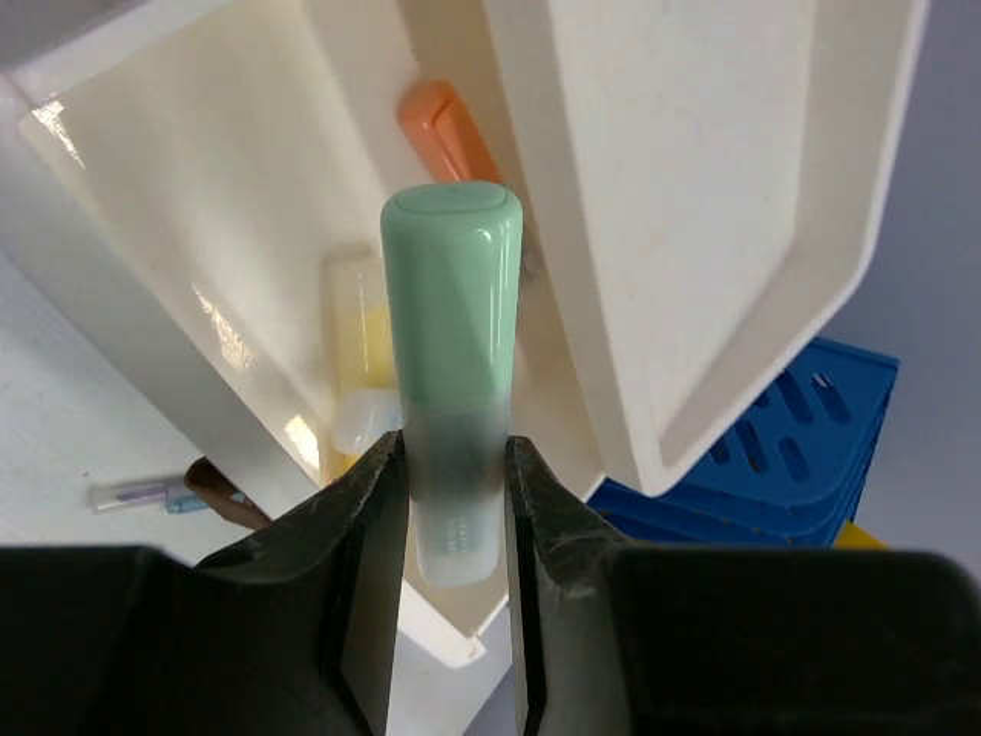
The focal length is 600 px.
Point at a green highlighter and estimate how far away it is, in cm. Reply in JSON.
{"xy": [451, 236], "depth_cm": 9.7}
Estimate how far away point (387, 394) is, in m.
0.219
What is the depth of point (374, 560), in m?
0.095
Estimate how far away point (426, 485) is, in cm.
13.6
